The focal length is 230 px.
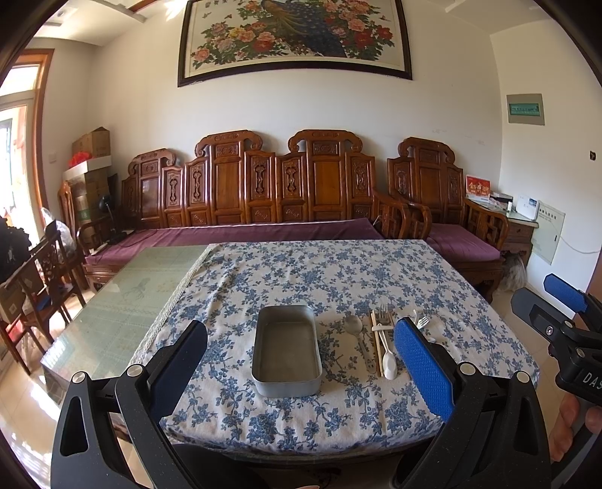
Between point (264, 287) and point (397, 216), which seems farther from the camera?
point (397, 216)

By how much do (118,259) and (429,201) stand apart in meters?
2.19

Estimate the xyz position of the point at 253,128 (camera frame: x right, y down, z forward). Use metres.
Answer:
(-0.341, -0.911, 1.456)

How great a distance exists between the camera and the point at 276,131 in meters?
1.47

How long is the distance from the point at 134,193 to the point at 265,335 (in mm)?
1842

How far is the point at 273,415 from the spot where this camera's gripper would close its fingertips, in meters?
0.31

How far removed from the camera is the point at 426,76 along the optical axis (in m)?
1.20

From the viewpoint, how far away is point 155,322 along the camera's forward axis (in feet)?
1.70

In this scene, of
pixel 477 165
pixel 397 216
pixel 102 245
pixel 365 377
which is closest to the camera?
pixel 365 377

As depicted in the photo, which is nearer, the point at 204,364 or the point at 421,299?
the point at 204,364

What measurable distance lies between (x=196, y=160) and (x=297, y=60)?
41.60 inches

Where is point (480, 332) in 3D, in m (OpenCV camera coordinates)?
(0.467, 0.198, 0.443)

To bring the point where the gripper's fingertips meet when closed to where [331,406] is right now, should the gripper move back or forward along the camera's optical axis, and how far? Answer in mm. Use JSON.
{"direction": "forward", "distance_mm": 209}

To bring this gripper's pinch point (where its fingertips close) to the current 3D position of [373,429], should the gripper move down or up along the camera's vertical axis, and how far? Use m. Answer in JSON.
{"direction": "down", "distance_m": 0.248}

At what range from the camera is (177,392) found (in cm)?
7.4

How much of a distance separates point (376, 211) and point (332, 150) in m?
0.53

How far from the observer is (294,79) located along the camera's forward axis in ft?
4.25

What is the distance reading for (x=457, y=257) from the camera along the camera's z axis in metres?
1.05

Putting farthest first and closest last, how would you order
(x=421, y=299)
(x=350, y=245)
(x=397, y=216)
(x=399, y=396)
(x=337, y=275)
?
(x=397, y=216) > (x=350, y=245) > (x=337, y=275) > (x=421, y=299) > (x=399, y=396)

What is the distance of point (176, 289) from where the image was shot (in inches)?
26.02

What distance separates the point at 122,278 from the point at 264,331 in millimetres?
657

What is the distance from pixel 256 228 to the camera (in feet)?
4.87

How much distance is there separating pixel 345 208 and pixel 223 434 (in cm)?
149.5

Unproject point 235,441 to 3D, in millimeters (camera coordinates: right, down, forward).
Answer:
(-105, 300, 273)

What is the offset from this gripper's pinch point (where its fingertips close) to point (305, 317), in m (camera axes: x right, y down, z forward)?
(0.012, 0.108, 0.397)

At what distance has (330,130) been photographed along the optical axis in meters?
1.43

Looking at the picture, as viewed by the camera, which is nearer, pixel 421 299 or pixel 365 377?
pixel 365 377
